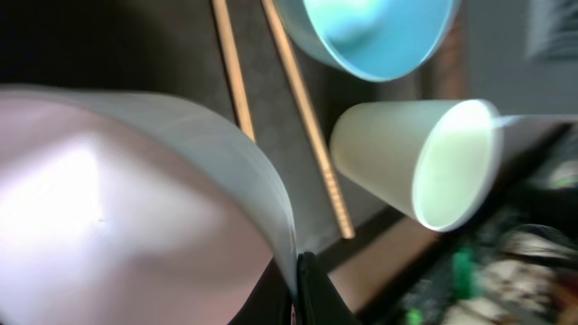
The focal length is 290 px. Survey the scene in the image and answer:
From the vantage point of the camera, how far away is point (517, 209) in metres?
0.385

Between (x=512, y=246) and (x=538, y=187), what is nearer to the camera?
(x=538, y=187)

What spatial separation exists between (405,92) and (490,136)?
9.2 centimetres

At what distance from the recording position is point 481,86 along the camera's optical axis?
0.281 m

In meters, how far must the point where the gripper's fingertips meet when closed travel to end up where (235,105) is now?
0.109

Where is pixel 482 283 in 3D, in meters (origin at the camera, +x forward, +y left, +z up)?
(0.386, -0.255, -0.159)

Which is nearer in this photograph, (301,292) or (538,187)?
(301,292)

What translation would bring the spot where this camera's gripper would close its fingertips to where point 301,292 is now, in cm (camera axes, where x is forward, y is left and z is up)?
(-2.5, -0.3, 0.3)

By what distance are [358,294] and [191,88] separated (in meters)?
0.244

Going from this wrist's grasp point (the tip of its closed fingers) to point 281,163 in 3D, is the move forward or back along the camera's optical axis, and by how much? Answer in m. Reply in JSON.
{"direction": "forward", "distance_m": 0.108}

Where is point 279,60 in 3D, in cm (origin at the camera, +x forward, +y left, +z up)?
(18.3, 0.7, 6.4)

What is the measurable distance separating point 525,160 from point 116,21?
50.7 centimetres

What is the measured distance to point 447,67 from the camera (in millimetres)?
273

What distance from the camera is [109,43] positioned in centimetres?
13.6

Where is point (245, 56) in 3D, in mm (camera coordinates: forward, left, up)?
(172, 27, 63)

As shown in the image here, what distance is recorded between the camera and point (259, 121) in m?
0.187

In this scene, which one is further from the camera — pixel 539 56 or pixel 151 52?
pixel 539 56

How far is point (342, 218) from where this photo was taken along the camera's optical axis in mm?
241

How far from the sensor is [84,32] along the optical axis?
131 millimetres

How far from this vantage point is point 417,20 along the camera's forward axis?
188 mm

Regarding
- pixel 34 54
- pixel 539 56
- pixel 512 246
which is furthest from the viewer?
pixel 512 246

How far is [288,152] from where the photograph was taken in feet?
0.669

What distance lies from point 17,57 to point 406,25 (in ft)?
0.683

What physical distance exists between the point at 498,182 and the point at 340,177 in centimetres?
28.2

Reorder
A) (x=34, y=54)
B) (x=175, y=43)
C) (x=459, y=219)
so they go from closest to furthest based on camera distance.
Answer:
1. (x=34, y=54)
2. (x=175, y=43)
3. (x=459, y=219)

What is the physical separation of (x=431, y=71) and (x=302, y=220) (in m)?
0.175

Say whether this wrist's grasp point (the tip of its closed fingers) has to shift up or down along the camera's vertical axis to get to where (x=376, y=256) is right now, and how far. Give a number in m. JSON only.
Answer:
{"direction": "down", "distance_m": 0.058}
